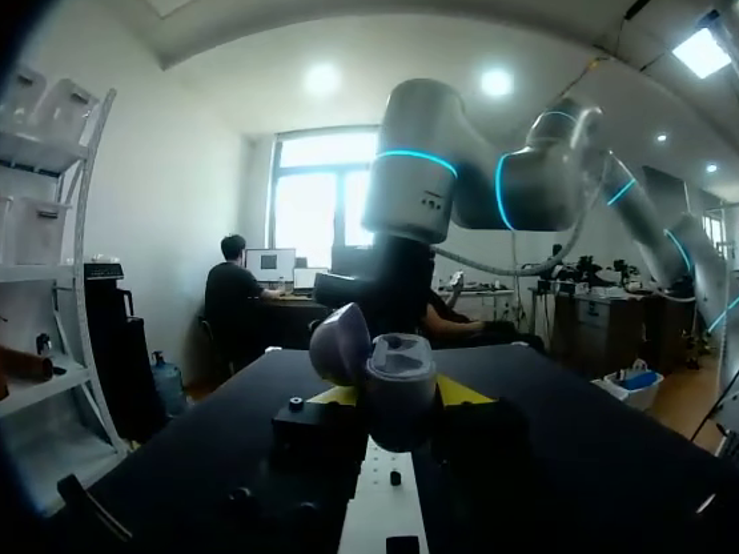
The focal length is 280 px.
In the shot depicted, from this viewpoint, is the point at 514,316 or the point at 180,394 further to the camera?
the point at 514,316

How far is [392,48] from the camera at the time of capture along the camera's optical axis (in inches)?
63.14

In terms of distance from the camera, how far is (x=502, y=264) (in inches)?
106.67

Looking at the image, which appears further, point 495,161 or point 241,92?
point 241,92

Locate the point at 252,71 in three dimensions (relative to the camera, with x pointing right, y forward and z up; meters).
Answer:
(-1.023, 1.702, 1.667)

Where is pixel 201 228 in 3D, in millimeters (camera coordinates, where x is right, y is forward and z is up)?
(-1534, 2192, 425)

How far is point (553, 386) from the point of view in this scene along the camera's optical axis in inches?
14.90

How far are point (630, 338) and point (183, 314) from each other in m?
3.23

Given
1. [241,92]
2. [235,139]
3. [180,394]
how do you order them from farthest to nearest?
[235,139], [241,92], [180,394]

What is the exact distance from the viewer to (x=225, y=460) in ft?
0.79

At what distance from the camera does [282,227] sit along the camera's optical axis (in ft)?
9.88

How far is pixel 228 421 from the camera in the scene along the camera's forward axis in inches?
12.93

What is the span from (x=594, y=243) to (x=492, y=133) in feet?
5.82

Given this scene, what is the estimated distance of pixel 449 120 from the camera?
0.26 metres

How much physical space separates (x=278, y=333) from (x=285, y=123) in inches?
85.43

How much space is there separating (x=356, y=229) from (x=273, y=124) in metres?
1.52

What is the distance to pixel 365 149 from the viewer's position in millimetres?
2885

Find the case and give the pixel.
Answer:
(389,377)
